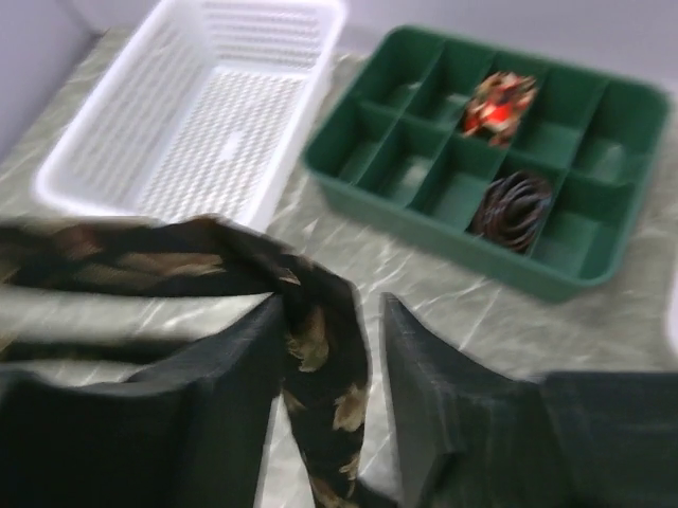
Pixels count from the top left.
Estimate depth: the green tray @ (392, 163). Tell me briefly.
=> I'd say 489 mm.
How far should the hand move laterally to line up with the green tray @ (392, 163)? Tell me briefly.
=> Something like 56 mm to the right.
